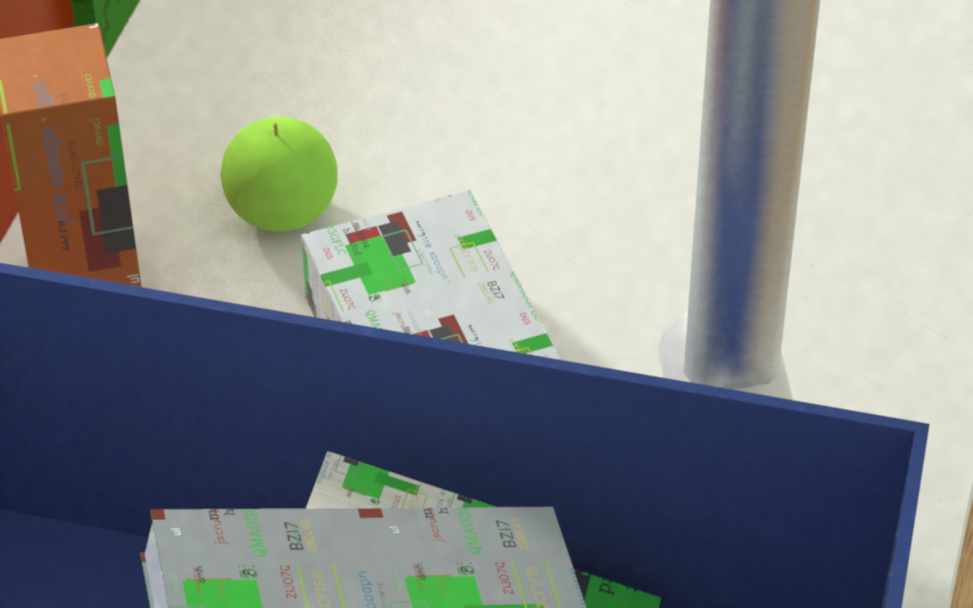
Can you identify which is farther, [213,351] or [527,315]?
[527,315]

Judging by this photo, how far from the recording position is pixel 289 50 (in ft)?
6.21

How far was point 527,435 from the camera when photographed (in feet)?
4.71

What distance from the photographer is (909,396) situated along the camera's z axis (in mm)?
1670

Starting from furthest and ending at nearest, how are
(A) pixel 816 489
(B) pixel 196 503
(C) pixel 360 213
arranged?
(C) pixel 360 213 > (B) pixel 196 503 > (A) pixel 816 489

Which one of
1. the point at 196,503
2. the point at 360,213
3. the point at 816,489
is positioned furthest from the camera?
the point at 360,213

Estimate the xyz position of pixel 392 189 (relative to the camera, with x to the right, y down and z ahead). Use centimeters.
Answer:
(-6.4, -7.8, 179.6)

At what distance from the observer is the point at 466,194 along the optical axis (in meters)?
1.71

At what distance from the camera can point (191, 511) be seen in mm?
1320

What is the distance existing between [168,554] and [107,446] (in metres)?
0.25

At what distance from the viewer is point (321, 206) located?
5.712 ft

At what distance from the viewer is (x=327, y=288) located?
5.414 feet

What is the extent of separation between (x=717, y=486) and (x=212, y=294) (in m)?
0.44

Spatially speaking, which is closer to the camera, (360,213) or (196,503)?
(196,503)

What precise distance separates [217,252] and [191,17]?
0.24m

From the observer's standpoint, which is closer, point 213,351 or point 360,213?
point 213,351

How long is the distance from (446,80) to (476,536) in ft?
1.93

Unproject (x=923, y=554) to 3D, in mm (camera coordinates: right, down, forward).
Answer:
(264, 151, 1584)

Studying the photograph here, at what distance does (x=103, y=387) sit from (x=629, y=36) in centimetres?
57.6

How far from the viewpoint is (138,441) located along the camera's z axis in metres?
1.52

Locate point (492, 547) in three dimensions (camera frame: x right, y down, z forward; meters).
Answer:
(0.003, 0.126, 1.353)

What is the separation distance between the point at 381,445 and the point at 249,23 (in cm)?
53.8

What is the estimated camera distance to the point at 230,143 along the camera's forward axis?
174.5 cm
